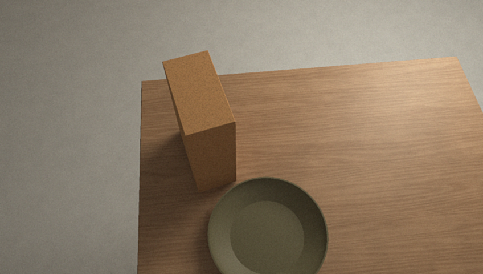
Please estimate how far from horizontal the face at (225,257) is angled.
approximately 30°

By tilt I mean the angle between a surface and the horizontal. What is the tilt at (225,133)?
approximately 90°

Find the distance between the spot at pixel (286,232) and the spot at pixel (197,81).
approximately 13 inches

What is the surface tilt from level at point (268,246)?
approximately 0°

